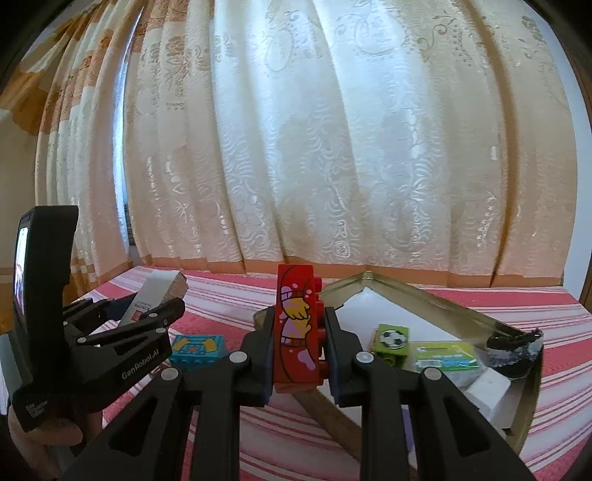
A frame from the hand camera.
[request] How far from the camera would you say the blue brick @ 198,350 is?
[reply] about 8.4 in
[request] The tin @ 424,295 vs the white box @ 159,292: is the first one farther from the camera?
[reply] yes
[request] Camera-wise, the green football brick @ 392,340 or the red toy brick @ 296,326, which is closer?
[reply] the red toy brick
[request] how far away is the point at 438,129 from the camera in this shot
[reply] about 10.3 in
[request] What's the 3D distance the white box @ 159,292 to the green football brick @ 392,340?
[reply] about 8.3 in
